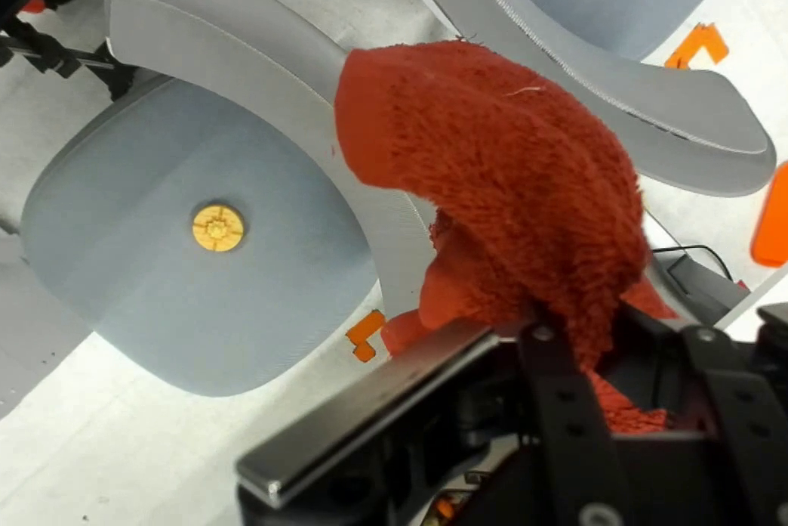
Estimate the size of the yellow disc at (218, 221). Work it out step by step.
True size ≈ 7.2 cm
Opposite edges: (215, 251), (221, 205)
Size in the image = √((221 - 215)² + (251 - 205)²) = 46 px
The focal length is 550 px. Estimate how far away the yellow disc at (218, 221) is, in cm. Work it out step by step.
Depth = focal length · true size / size in the image = 550 · 7.2 / 46 = 86.1 cm
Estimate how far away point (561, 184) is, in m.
0.15
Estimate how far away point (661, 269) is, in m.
1.44
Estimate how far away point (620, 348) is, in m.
0.14
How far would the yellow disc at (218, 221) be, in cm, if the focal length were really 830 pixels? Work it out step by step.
Depth = focal length · true size / size in the image = 830 · 7.2 / 46 = 129.9 cm
